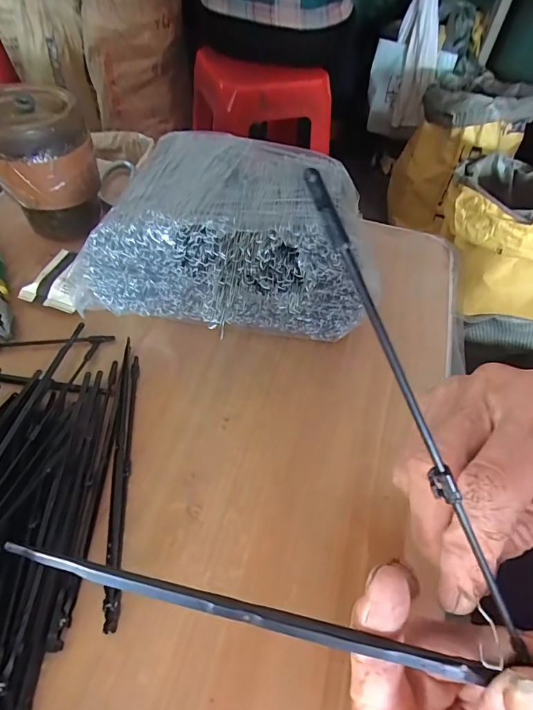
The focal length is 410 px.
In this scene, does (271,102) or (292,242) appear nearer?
(292,242)

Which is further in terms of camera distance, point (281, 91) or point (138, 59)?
point (138, 59)

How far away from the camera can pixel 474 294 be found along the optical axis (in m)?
0.904

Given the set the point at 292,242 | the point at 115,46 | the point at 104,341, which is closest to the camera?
the point at 292,242

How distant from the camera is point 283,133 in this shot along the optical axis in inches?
46.84

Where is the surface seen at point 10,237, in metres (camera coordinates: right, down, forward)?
(-0.235, -0.108, 0.374)

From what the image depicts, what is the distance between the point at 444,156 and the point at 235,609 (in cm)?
129.7

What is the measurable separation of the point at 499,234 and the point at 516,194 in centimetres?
22.6

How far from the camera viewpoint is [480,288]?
0.893m

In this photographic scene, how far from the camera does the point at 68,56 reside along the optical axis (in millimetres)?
1252

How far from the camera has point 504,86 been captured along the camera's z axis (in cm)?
126.1

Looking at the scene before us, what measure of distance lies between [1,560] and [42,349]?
154 millimetres

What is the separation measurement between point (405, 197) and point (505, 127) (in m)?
0.300

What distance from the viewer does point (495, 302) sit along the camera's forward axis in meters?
0.912

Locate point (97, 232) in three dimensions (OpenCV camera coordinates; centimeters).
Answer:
(-11.7, -8.5, 28.3)

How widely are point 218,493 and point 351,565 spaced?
0.298 ft

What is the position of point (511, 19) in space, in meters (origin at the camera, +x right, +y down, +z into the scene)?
(0.871, -1.190, 1.442)

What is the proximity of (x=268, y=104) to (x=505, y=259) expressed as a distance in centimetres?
70.1

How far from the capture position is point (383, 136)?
1.542m

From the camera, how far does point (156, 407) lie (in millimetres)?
293

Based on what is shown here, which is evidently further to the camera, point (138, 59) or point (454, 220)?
point (138, 59)

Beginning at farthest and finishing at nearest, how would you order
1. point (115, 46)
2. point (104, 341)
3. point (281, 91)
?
point (115, 46)
point (281, 91)
point (104, 341)

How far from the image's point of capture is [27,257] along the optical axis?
1.250ft
